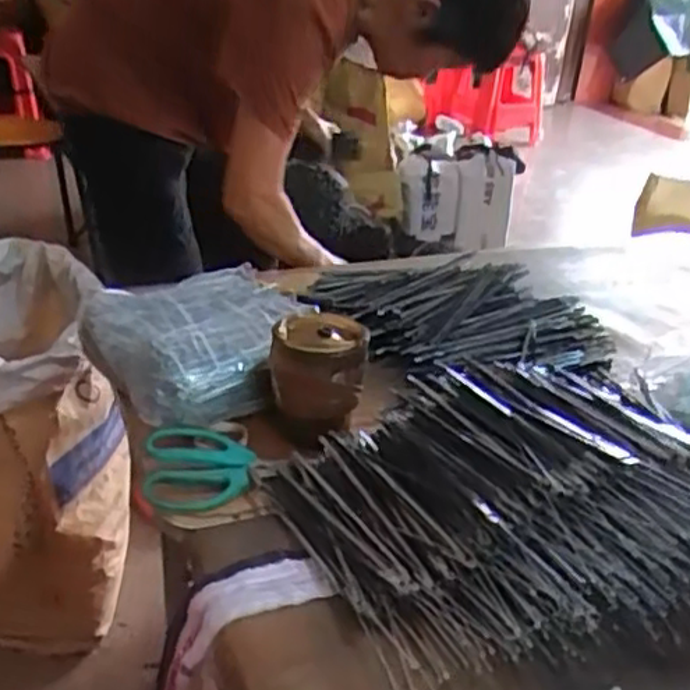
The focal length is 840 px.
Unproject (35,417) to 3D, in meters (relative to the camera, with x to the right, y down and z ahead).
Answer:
(-0.428, 0.100, 1.149)

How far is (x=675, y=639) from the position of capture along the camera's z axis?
59.0 centimetres

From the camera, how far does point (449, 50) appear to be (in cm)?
129.9

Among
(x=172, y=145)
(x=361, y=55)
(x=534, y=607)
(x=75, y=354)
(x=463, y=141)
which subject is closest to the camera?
(x=534, y=607)

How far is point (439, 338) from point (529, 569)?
368mm

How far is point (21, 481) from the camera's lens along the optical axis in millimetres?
1166

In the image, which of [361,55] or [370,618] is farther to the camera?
[361,55]

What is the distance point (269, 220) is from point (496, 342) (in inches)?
18.06

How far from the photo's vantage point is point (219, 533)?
670 millimetres

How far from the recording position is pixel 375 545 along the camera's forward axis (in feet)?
2.04

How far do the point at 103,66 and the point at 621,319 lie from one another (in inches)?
30.44

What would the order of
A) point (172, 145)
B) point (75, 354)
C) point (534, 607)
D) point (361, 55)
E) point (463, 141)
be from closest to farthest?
point (534, 607) < point (75, 354) < point (172, 145) < point (361, 55) < point (463, 141)

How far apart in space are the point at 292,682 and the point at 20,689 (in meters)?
0.97

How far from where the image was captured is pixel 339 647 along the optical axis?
1.872 ft

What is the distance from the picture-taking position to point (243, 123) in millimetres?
1176

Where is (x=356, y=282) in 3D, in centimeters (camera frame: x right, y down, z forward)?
(1.5, -8.4, 113.5)

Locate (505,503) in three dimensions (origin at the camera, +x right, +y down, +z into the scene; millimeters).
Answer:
(117, 116, 607)

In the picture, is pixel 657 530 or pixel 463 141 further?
pixel 463 141

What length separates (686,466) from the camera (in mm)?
610

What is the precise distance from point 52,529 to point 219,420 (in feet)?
1.83

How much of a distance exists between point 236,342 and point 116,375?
0.389 ft

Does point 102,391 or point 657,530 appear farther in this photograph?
point 102,391

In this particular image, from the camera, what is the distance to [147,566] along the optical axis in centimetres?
152.1
